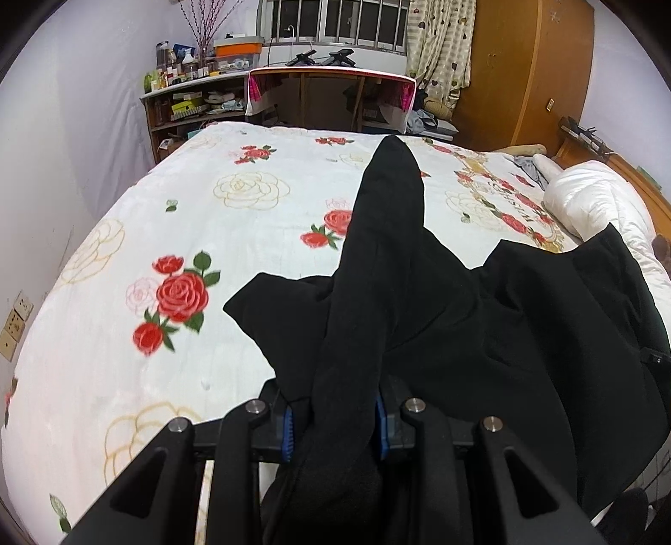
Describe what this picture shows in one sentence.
A black two-jawed gripper holds a piece of black cloth over a bed with a white floral sheet, with a cluttered shelf, a table, a window and a brown wardrobe in the background.

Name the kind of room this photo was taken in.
It was taken in a bedroom.

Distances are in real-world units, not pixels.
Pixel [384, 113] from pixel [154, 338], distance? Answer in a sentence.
My estimate is 160.7 cm.

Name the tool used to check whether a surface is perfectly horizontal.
A spirit level

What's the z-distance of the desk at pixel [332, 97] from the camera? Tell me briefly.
Depth: 153.9 cm.

